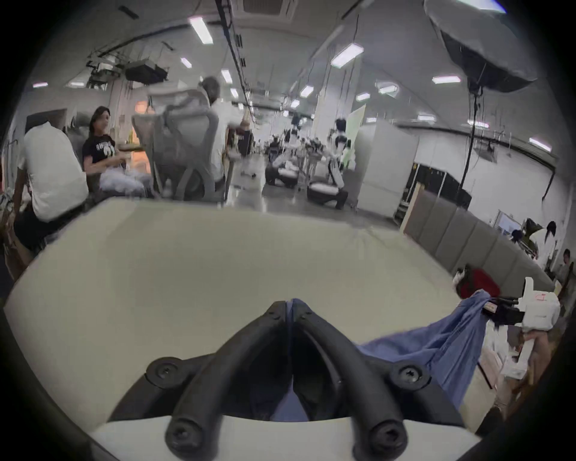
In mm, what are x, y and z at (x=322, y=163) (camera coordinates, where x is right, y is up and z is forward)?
(711, 1421, 3356)

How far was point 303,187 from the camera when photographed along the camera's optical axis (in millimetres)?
3551

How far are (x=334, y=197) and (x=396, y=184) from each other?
1.329 meters

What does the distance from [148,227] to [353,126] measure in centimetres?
390.3

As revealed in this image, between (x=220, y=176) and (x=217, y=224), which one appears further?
(x=220, y=176)

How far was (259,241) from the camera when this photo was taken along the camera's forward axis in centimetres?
62.0

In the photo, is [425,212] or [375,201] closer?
[425,212]

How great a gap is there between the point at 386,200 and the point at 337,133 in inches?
61.56

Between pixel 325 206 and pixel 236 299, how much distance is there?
272.0 cm

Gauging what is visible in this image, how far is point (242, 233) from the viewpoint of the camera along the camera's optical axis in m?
0.636

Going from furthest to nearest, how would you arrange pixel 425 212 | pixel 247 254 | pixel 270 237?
pixel 425 212, pixel 270 237, pixel 247 254

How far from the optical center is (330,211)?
275.9 centimetres

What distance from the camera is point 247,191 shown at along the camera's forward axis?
9.193 ft

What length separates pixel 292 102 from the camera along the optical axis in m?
5.642

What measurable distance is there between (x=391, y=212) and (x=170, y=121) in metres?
3.608

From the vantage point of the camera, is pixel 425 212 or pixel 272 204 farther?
pixel 272 204

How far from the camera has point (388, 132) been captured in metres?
2.347

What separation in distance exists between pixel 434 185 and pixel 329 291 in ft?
13.722

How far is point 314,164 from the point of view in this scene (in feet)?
11.804

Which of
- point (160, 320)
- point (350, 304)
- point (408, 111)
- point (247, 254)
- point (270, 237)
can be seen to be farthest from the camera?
point (408, 111)

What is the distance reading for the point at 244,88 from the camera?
5231mm

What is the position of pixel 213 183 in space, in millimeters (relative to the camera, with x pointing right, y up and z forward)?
(-419, 266, 870)

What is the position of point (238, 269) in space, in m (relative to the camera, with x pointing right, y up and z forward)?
(-0.141, -0.109, 0.465)
